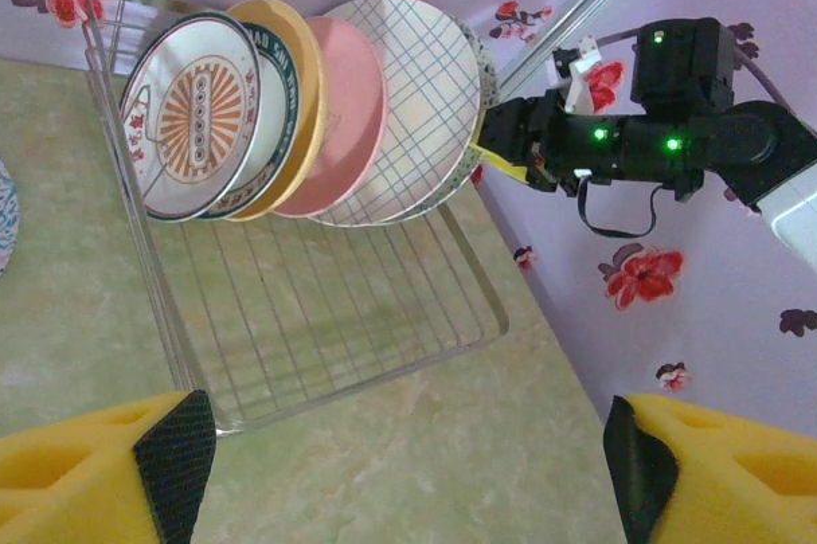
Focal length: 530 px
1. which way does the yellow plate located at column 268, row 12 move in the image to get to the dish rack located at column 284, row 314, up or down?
down
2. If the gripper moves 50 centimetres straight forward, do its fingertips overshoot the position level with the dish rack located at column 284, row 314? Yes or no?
yes
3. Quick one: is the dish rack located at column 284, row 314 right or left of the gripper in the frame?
left
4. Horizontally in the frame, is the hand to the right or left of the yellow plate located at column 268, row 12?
right
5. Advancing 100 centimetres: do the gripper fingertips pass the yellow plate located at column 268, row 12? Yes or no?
yes
